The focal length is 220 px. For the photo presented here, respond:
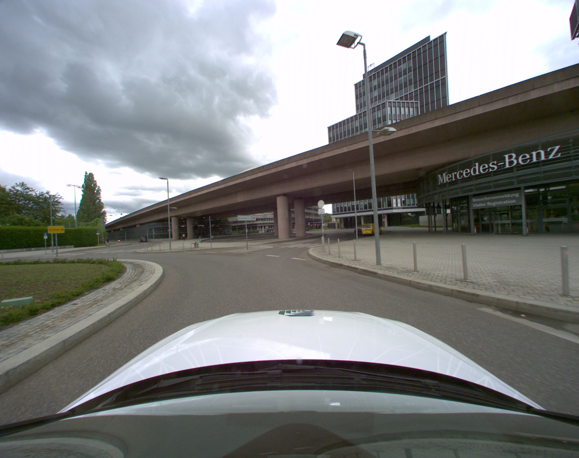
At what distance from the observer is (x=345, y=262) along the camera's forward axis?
899cm

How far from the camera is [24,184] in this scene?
3957 centimetres

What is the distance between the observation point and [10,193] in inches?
1452

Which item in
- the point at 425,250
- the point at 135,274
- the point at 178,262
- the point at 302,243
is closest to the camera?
the point at 135,274

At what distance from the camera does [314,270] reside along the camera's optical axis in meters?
8.39

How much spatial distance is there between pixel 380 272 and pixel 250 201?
1629 inches

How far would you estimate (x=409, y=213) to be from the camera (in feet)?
240

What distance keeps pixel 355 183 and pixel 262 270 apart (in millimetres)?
26173

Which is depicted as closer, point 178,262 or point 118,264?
point 118,264

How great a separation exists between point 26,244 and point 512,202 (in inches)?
2574

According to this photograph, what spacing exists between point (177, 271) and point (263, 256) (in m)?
6.14

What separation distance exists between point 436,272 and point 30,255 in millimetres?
46993

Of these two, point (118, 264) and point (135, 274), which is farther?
point (118, 264)

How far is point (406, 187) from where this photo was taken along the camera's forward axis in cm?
3890

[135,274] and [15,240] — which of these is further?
[15,240]

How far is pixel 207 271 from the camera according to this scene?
914 centimetres

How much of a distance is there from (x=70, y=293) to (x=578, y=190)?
32436mm

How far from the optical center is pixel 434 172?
2466cm

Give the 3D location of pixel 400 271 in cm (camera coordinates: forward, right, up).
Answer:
(671, 330, -132)

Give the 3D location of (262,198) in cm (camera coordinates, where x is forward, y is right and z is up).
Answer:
(4186, -601, 556)

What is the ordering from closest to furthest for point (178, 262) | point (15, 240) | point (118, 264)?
point (118, 264)
point (178, 262)
point (15, 240)

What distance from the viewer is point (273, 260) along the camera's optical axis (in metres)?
11.9

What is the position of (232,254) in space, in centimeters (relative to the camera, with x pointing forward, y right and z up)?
(1728, -489, -212)
